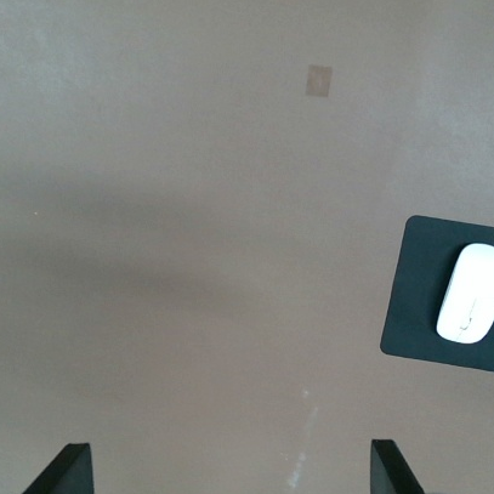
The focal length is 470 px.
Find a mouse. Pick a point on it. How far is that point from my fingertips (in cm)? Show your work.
Where the fingertips would meet: at (234, 450), depth: about 16.4 cm
Mouse: at (476, 288), depth: about 49.7 cm
Forward = object depth - fingertip depth = 49.7 - 16.4 = 33.3 cm
Right of the fingertips: about 23.6 cm
Down from the fingertips: about -4.5 cm
Straight-line distance = sqrt(forward^2 + right^2 + down^2) = sqrt(33.3^2 + 23.6^2 + (-4.5)^2) = 41.1 cm
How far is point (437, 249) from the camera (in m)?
0.51
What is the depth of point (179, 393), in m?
0.58
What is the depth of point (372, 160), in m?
0.50
